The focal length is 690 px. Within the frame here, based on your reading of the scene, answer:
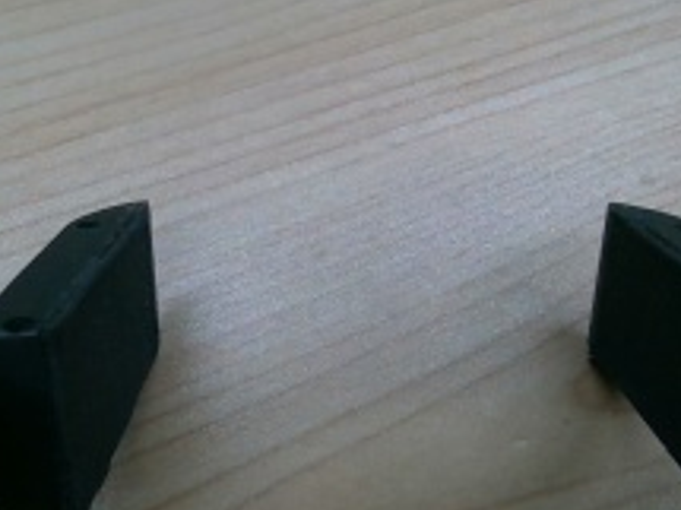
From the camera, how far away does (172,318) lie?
4.28 inches

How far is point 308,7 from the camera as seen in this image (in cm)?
13.9

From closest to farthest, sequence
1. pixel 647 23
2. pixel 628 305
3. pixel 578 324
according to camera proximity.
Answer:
pixel 628 305, pixel 578 324, pixel 647 23

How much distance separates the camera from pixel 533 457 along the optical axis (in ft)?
0.335

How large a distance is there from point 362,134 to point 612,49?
0.181 ft

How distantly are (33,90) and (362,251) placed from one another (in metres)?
0.071

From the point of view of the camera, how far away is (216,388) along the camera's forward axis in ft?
0.342

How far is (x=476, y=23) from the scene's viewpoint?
139mm

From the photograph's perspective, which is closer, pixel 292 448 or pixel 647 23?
pixel 292 448

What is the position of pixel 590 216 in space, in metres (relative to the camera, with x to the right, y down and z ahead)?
(0.043, -0.007, 0.120)

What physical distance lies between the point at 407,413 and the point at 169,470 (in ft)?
0.116

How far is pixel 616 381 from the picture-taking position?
102 millimetres

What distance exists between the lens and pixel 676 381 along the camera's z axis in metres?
0.079

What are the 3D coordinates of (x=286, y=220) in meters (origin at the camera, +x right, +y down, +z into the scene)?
(-0.009, -0.006, 0.117)

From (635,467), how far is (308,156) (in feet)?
0.233

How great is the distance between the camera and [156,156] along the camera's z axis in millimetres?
122

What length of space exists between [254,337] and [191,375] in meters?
0.011

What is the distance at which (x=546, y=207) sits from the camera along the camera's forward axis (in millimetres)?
121

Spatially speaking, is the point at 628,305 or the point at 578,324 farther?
the point at 578,324

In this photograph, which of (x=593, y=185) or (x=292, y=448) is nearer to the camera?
(x=292, y=448)

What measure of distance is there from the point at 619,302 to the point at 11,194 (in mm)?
98

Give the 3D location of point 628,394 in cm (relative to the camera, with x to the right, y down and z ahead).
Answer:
(3.8, 1.8, 9.4)

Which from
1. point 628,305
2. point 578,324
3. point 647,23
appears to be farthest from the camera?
point 647,23
